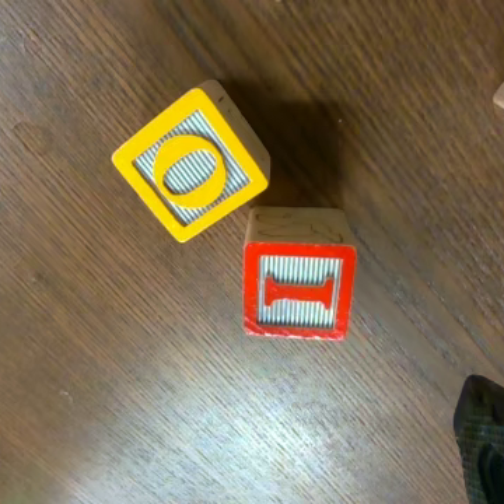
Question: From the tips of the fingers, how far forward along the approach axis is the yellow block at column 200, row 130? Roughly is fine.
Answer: Approx. 0.04 m

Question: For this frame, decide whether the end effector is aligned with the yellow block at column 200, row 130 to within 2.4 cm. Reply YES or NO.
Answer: NO

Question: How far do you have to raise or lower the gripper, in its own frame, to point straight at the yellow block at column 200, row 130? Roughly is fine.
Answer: Up: 0.05 m

